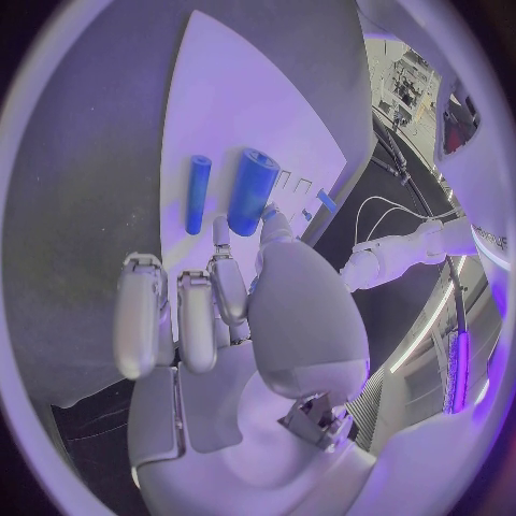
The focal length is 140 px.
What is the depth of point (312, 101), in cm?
11.4
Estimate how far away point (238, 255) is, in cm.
22.5
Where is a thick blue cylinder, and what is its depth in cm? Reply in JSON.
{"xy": [253, 192], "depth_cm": 11.0}
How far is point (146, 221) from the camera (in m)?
0.09
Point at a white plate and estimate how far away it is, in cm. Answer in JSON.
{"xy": [230, 108], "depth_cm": 7.9}
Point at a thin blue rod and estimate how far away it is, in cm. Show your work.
Position in the image: (198, 194)
Opposite edges: (190, 233), (202, 156)
Size in the image = √((202 − 190)² + (233 − 156)²) = 78 px
Physical size ≈ 4.9 cm
Depth = focal length × physical size / size in the image = 140 × 4.9 / 78 = 8.8 cm
